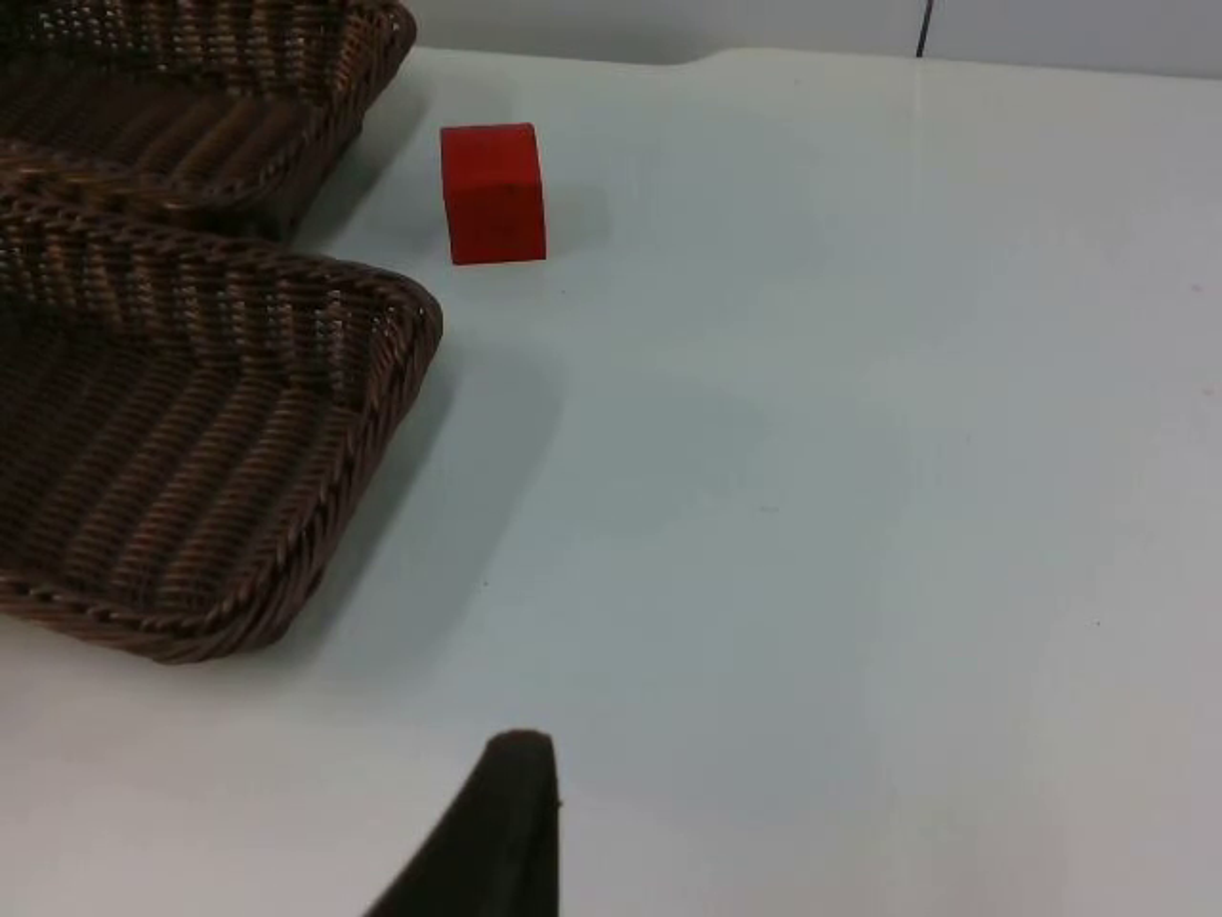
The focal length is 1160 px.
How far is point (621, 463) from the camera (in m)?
0.510
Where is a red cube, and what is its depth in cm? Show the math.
Pixel: (489, 163)
Opposite edges: (488, 127), (498, 262)
Size in pixels = √((498 − 488)² + (262 − 127)²) = 135 px
Real size ≈ 6.6 cm
Depth = focal length × real size / size in pixels = 1160 × 6.6 / 135 = 56.7 cm
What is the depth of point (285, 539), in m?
0.406
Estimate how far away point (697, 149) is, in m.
0.663
